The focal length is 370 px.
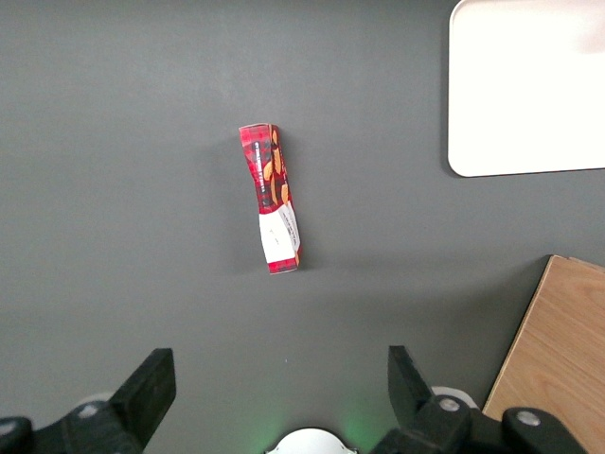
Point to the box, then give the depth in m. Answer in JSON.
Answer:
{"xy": [273, 199], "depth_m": 0.523}

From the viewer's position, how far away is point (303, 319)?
65.7cm

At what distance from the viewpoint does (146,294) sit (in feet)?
2.142

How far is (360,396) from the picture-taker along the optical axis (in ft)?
2.256

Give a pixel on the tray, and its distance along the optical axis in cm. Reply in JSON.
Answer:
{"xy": [529, 85], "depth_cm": 57.2}

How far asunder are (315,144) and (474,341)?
17.98 inches

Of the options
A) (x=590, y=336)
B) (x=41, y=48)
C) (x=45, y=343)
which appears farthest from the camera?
(x=45, y=343)

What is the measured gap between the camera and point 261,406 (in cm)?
69.5

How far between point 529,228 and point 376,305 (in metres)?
0.292

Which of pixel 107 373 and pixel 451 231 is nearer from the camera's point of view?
pixel 451 231

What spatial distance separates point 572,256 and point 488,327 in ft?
0.618

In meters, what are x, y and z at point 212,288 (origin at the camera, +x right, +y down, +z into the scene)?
(-0.159, 0.110, 0.649)

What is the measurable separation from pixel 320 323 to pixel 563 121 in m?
0.522

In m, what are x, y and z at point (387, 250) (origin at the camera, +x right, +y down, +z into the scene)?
(0.146, 0.040, 0.630)

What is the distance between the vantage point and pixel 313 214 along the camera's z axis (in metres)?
0.619

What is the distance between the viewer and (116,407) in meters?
0.110

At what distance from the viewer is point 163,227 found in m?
0.628

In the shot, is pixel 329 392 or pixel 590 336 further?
pixel 329 392

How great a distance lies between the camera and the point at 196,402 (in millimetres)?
696
